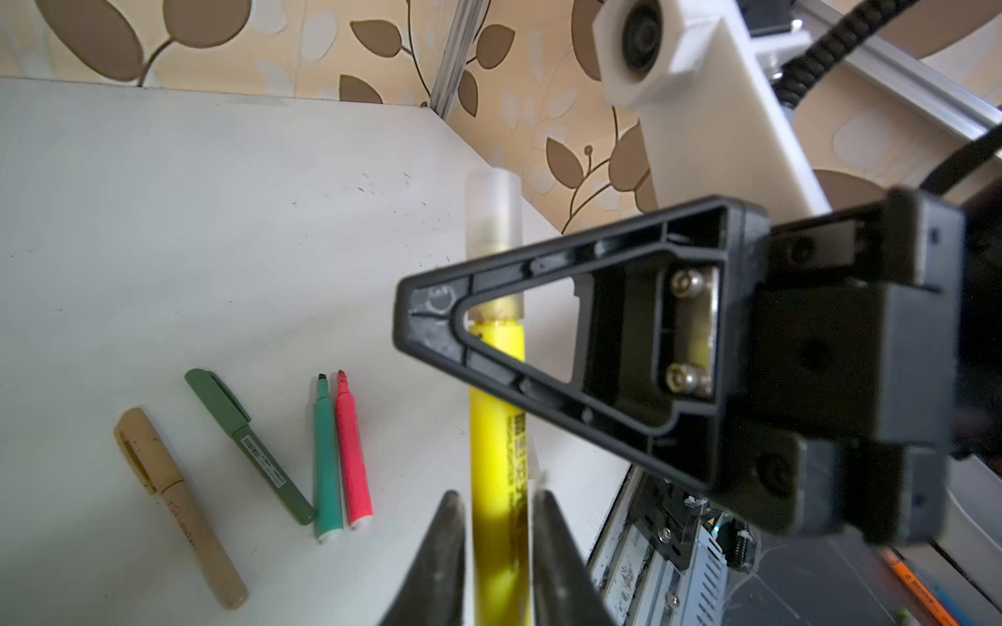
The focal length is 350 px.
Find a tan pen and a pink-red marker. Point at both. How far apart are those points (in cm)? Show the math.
Tan pen: at (178, 503), depth ≈ 21.1 cm
Pink-red marker: at (352, 460), depth ≈ 26.5 cm
Gap in the image plane ≈ 8.2 cm
Depth gap = 26.5 - 21.1 = 5.4 cm
Total distance = sqrt(gap in the image plane^2 + depth gap^2) = sqrt(8.2^2 + 5.4^2) = 9.8 cm
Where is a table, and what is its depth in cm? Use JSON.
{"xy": [217, 217], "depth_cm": 35.7}
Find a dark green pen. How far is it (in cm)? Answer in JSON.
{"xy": [249, 444], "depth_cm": 24.4}
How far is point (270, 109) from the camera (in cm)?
50.6
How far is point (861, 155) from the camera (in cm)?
45.9
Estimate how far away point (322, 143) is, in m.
0.513
